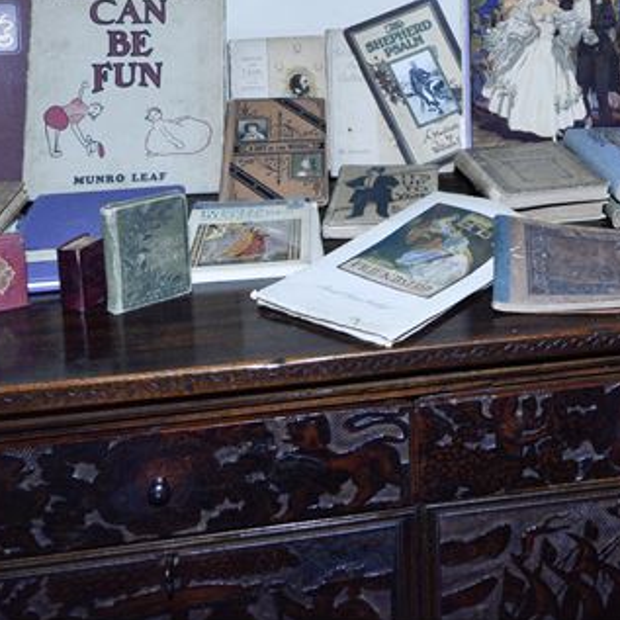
Q: What distance is the white book cover located at [396, 270] from the camera at? Answer in feet. A rough figure will do.
A: 4 ft.
